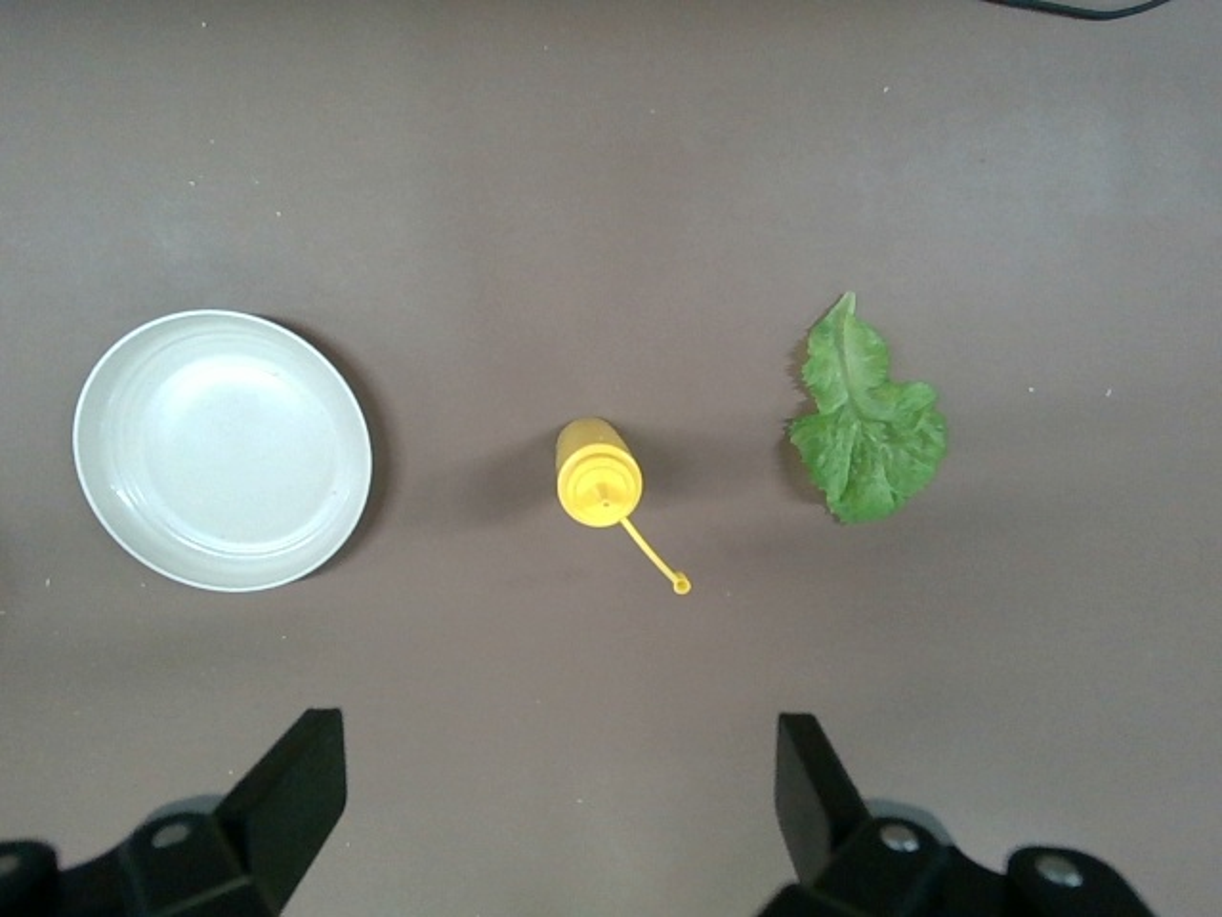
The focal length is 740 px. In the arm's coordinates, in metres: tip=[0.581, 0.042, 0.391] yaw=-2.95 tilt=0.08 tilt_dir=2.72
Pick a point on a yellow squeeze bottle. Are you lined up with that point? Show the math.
Yellow squeeze bottle: at (600, 482)
Where the gripper would land: (561, 497)
Gap right in the picture: about 0.021 m
Gap up in the picture: about 0.010 m
Picture right, in the arm's axes = (cos(yaw), sin(yaw)) = (cos(-2.95), sin(-2.95)) = (-0.982, -0.190)
Picture up, in the arm's axes = (-sin(yaw), cos(yaw)) = (0.190, -0.982)
Move = gap right * picture right + gap up * picture up = 0.021 * (-0.982, -0.190) + 0.010 * (0.190, -0.982) = (-0.019, -0.014) m
Goal = tip + move = (0.581, 0.042) + (-0.019, -0.014) = (0.562, 0.028) m
Distance to move = sqrt((-0.019)^2 + (-0.014)^2) = 0.024 m
Lined up (within 0.02 m)? 0.024 >= 0.02, so no
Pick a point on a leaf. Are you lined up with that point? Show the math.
Leaf: at (871, 447)
Where the gripper would land: (561, 497)
Gap right in the picture: about 0.233 m
Gap up in the picture: about 0.003 m
Picture right, in the arm's axes = (cos(yaw), sin(yaw)) = (cos(-2.95), sin(-2.95)) = (-0.982, -0.190)
Picture up, in the arm's axes = (-sin(yaw), cos(yaw)) = (0.190, -0.982)
Move = gap right * picture right + gap up * picture up = 0.233 * (-0.982, -0.190) + 0.003 * (0.190, -0.982) = (-0.228, -0.047) m
Goal = tip + move = (0.581, 0.042) + (-0.228, -0.047) = (0.353, -0.005) m
Distance to move = sqrt((-0.228)^2 + (-0.047)^2) = 0.233 m
Lined up (within 0.02 m)? 0.233 >= 0.02, so no
